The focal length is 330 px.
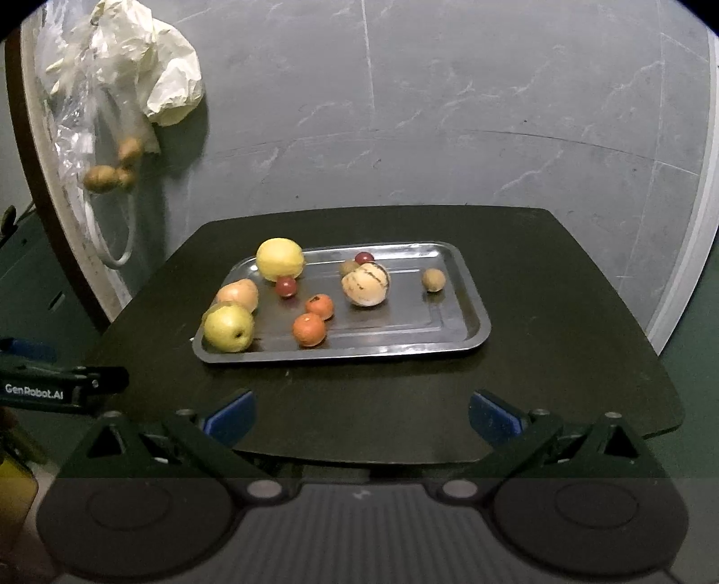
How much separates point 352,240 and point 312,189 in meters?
0.170

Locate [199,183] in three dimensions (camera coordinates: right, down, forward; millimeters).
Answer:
(-332, -256, 584)

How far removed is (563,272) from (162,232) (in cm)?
79.1

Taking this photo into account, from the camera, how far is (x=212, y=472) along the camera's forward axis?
0.060 metres

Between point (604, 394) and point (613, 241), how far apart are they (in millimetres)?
509

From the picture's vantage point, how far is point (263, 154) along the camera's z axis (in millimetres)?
544

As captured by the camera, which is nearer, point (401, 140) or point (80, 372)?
point (80, 372)

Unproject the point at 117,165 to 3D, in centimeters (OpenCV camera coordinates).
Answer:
(-43.7, -25.6, 43.3)

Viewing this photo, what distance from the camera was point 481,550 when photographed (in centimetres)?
3.7

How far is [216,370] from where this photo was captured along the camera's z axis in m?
0.307

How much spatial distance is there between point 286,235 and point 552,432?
50.6cm

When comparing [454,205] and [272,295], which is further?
[454,205]

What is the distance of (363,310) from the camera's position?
35.7 cm

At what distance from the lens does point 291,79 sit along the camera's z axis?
1.487 ft

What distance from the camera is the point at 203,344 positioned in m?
0.320

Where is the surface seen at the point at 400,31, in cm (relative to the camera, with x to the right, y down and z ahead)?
(5.8, -43.9, 38.8)

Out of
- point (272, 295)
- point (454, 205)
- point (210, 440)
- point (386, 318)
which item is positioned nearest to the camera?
point (210, 440)

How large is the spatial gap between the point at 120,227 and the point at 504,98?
0.861 m

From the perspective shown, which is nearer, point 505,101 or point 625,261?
point 505,101

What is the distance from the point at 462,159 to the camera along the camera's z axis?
1.701 feet

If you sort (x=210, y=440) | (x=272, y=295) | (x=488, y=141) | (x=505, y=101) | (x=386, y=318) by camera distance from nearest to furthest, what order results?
(x=210, y=440), (x=386, y=318), (x=272, y=295), (x=505, y=101), (x=488, y=141)

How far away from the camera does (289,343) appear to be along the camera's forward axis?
327 millimetres

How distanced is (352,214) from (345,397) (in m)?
0.374
